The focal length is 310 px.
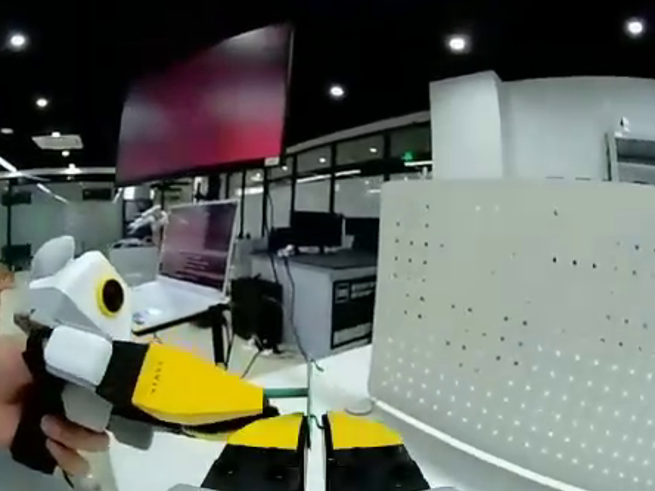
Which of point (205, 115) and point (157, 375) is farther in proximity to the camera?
point (205, 115)

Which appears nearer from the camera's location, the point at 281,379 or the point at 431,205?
the point at 431,205

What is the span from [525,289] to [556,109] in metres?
2.764

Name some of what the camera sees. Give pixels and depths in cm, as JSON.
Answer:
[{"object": "board", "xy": [576, 332], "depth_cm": 25.2}]

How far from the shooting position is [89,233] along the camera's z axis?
14.875 ft

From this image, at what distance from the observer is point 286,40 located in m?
0.570

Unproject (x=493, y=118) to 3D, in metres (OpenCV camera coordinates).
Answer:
(1.425, -1.111, 2.253)

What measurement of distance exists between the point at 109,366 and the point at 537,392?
16.00 inches

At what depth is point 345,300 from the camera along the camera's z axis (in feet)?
7.939

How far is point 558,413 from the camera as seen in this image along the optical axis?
0.828 ft

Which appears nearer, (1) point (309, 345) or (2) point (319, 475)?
(2) point (319, 475)

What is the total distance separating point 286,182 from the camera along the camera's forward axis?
17.782 ft

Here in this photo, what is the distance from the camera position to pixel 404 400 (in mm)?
438

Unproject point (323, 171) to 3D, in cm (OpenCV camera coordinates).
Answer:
(-5.4, -118.7, 492.0)

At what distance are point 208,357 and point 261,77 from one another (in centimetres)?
219.7

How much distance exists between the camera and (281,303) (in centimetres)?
264.7

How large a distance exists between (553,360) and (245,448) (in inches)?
13.88

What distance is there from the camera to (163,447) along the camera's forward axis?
12.41 inches
